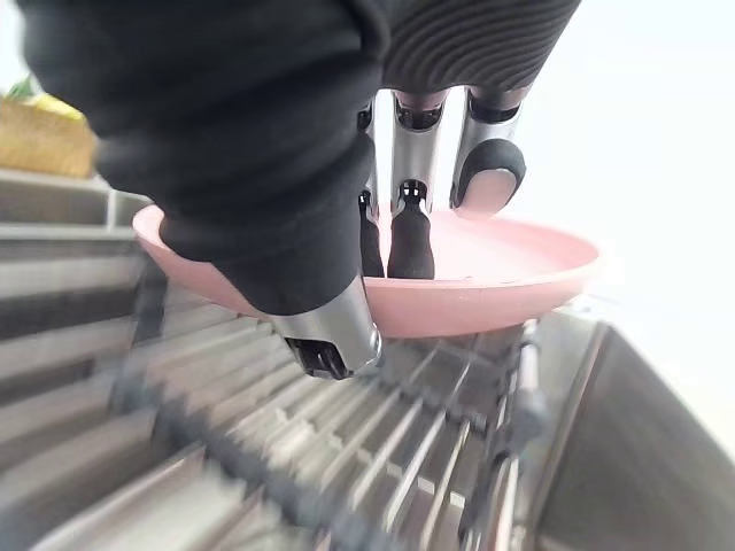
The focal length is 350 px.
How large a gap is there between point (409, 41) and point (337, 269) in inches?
1.80

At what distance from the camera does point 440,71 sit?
0.075 m

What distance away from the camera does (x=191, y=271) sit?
0.110m

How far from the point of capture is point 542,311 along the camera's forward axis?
0.108 meters

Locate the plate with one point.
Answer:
(505,281)

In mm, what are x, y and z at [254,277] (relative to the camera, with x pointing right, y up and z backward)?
(-20, 2, -66)

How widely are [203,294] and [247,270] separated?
61 millimetres

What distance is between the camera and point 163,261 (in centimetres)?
11.4

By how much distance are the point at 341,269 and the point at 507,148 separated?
0.267 feet

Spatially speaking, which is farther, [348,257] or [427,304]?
[427,304]

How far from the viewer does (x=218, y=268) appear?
65mm

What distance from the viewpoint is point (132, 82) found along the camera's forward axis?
0.132 feet

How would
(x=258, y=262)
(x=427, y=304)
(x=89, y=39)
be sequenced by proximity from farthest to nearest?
(x=427, y=304)
(x=258, y=262)
(x=89, y=39)

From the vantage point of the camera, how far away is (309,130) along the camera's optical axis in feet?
0.155

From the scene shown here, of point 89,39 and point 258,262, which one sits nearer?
point 89,39

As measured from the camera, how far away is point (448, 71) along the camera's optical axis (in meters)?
0.074

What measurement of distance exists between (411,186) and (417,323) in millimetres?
63

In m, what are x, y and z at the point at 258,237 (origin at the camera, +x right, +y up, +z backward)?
(-0.016, 0.008, -0.056)
